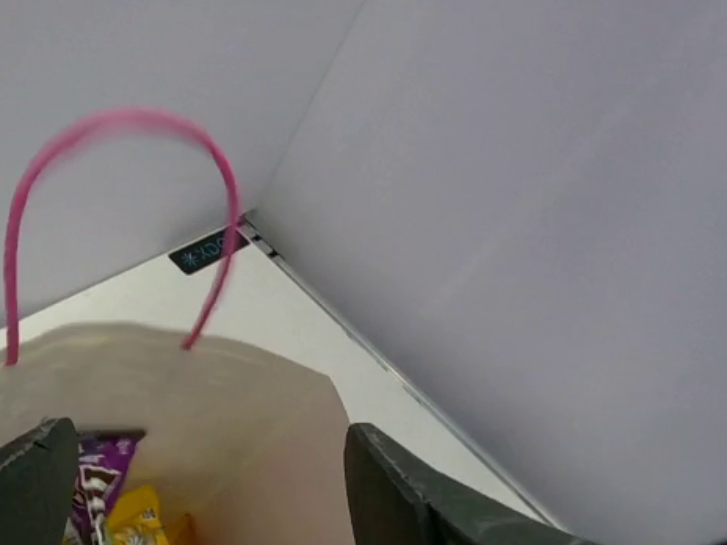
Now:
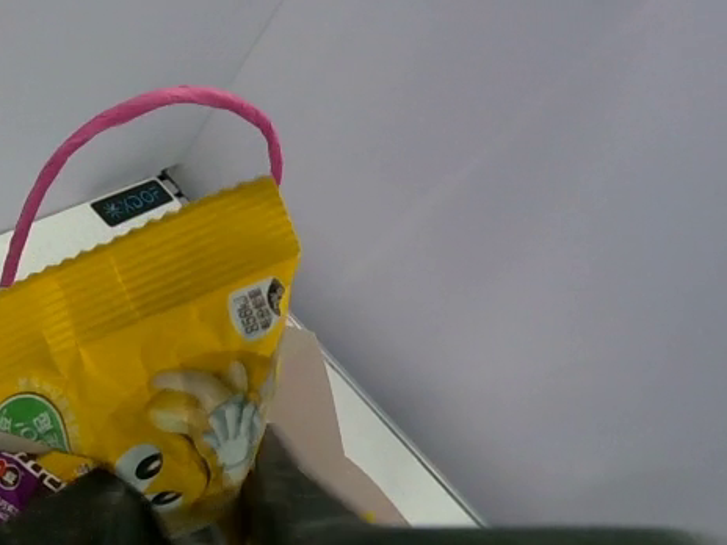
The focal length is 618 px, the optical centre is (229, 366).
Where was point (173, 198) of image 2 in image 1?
[250, 242]
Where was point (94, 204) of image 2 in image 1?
[172, 254]
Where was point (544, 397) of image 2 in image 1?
[660, 425]
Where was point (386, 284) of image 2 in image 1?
[471, 311]
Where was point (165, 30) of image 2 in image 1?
[223, 86]
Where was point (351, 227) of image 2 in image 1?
[430, 256]
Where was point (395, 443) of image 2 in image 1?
[492, 479]
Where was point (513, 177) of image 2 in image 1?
[600, 191]
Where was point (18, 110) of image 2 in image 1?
[87, 177]
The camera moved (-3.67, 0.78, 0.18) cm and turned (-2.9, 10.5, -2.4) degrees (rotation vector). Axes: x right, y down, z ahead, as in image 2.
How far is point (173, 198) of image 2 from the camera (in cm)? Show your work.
In image 1: (250, 242)
Lens distortion: small
With the camera's turn undone = (250, 242) rotated by (2.9, -10.5, 2.4) degrees = (142, 206)
Parallax in x = 142 - 173 = -31 px
Pixels from centre = 142 - 229 = -87 px
Depth = (focal length * move right - pixels from centre * move ahead) / parallax = (618 * (-3.67) - (-87) * 0.18) / (-31) = (-2268.06 - (-15.66)) / (-31) = -2252.4 / (-31) = 72.7 cm
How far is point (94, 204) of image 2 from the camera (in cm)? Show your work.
In image 1: (172, 254)
Lens distortion: small
With the camera's turn undone = (172, 254) rotated by (2.9, -10.5, 2.4) degrees = (59, 212)
Parallax in x = 59 - 94 = -35 px
Pixels from centre = 59 - 229 = -170 px
Depth = (focal length * move right - pixels from centre * move ahead) / parallax = (618 * (-3.67) - (-170) * 0.18) / (-35) = (-2268.06 - (-30.6)) / (-35) = -2237.46 / (-35) = 63.9 cm
